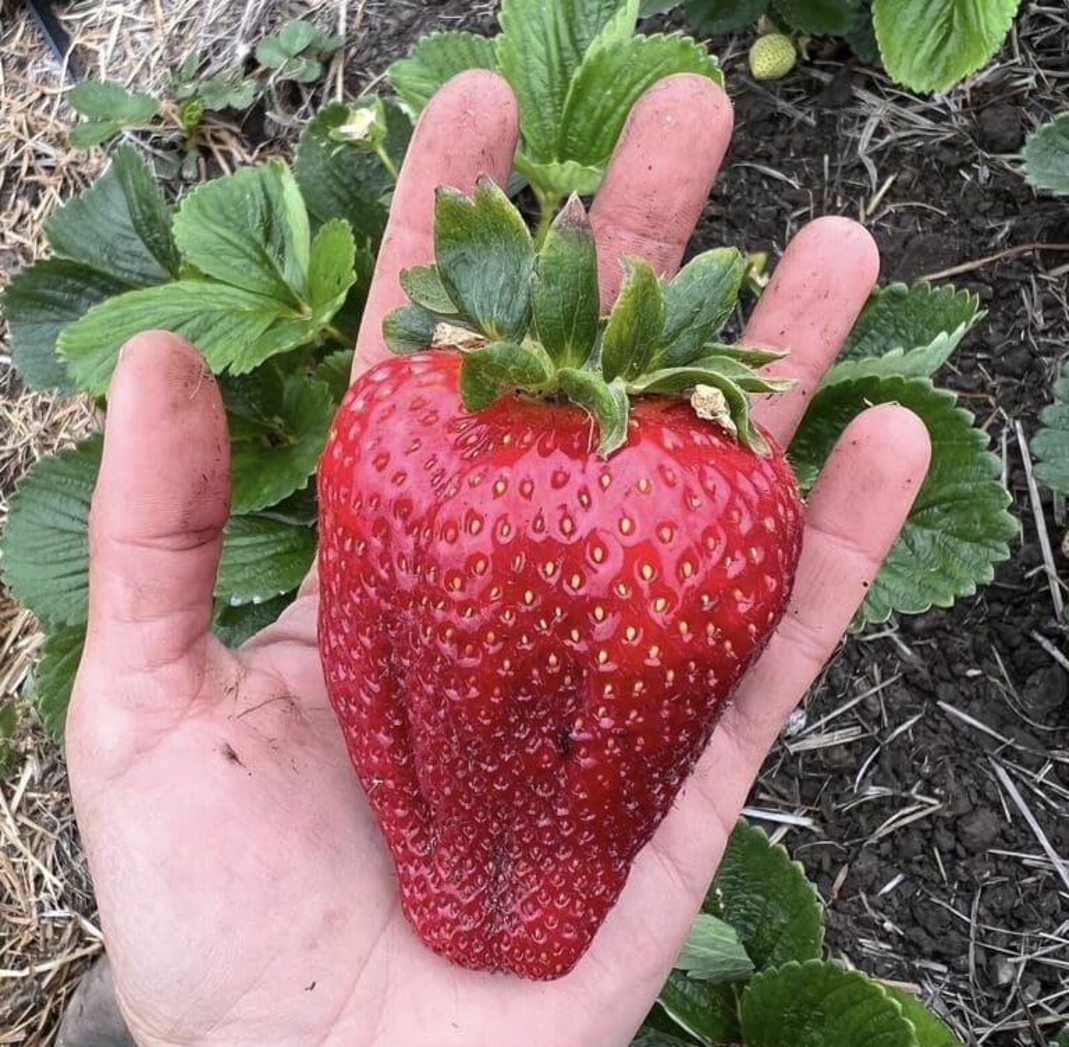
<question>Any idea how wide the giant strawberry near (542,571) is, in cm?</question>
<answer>7.5 centimetres.</answer>
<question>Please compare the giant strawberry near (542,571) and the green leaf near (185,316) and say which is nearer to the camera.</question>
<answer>The giant strawberry.</answer>
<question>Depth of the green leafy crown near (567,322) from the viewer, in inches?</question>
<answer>11.3 inches.</answer>
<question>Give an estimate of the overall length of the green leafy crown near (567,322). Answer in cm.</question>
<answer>6.4 centimetres.</answer>
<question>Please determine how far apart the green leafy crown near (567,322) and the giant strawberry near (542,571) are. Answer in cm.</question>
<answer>4.0 centimetres.</answer>
